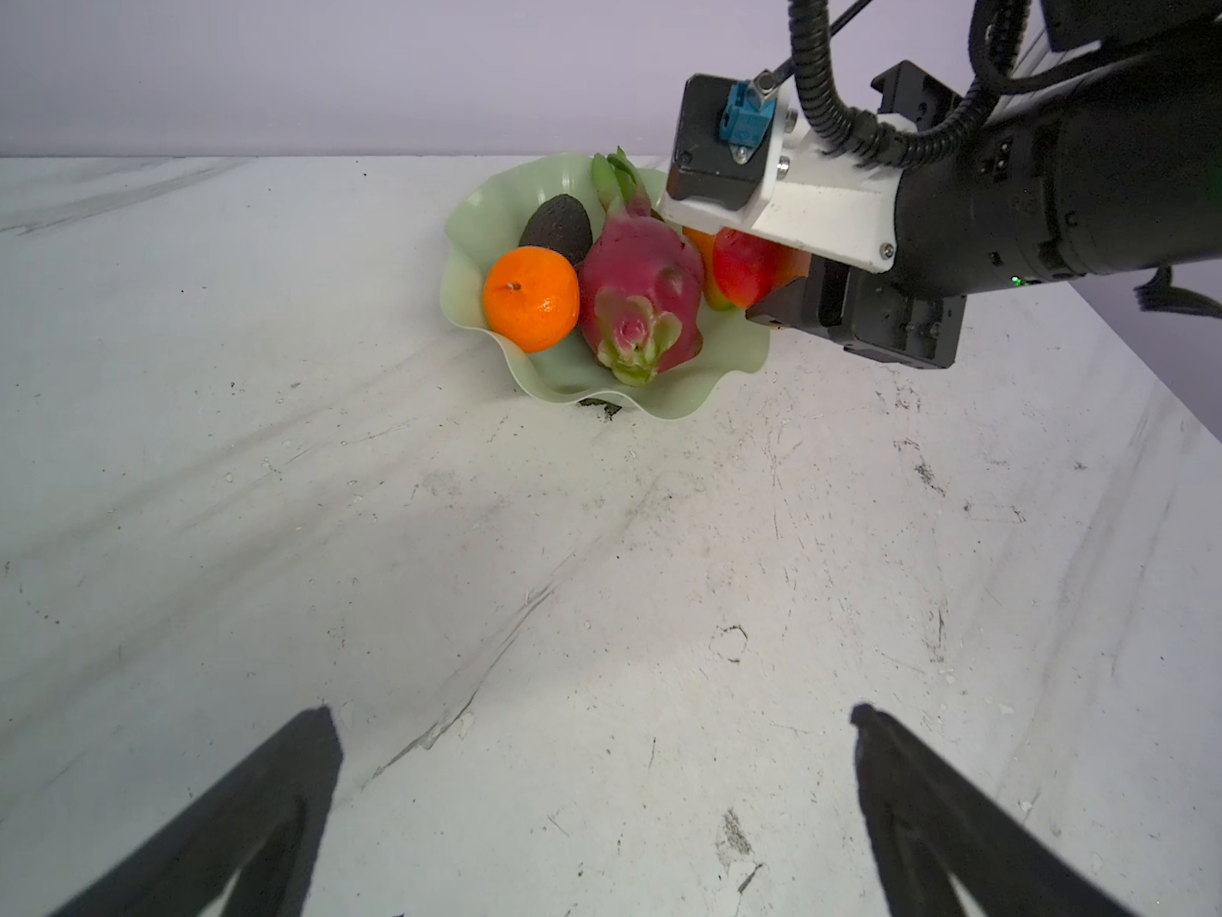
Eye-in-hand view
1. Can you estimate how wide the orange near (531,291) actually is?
roughly 5.8 cm
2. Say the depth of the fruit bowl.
I'd estimate 36.6 cm.
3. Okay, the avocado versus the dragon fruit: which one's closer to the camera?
That's the dragon fruit.
